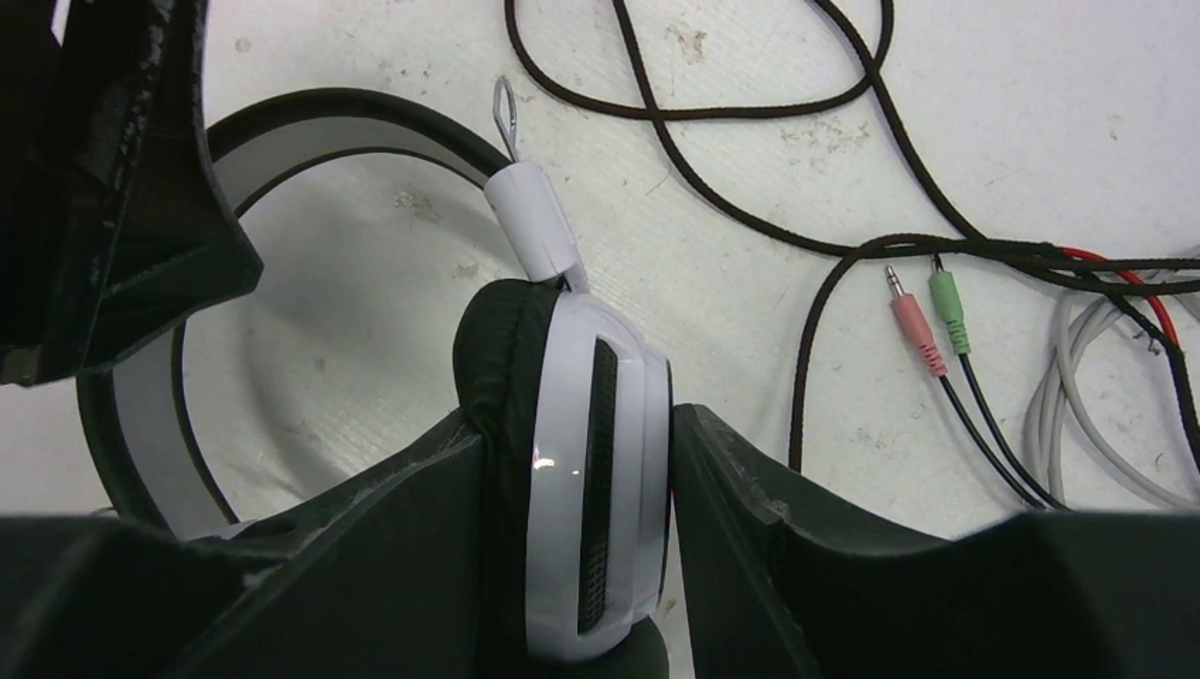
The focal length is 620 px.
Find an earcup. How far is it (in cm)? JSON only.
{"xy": [602, 453], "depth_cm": 12.8}
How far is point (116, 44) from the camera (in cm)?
11.3
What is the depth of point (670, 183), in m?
0.253
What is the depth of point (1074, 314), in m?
0.252
